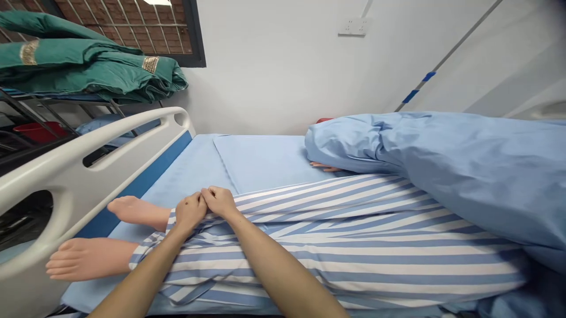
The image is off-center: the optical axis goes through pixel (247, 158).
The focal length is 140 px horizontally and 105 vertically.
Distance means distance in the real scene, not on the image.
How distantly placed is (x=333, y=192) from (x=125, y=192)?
0.61m

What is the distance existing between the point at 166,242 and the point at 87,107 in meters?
1.94

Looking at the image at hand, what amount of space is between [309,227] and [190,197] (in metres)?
0.34

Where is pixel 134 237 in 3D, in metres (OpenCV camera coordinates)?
(-0.297, 0.273, 0.359)

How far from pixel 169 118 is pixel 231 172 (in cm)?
43.7

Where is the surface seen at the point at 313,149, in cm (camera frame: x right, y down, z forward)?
(29.7, -5.6, 61.5)

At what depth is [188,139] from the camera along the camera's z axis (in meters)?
0.83

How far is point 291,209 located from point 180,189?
39.5 centimetres

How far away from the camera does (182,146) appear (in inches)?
30.02

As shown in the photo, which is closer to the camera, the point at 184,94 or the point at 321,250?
the point at 321,250

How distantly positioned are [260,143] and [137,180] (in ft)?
2.01

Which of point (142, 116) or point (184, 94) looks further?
point (184, 94)

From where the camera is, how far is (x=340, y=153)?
51.2 centimetres

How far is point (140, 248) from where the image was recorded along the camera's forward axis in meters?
0.27

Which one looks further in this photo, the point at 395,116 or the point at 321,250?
the point at 395,116

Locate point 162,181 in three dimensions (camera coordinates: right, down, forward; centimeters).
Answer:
(-34.4, 12.3, 55.3)

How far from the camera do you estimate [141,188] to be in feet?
1.51

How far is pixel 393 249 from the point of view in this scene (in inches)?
10.94

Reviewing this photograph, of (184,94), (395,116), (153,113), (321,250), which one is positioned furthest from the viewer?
(184,94)

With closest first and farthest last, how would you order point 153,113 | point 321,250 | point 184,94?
1. point 321,250
2. point 153,113
3. point 184,94

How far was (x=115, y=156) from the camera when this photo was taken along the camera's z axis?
1.255ft

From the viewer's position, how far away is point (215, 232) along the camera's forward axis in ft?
1.24

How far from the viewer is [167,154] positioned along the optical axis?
616 millimetres
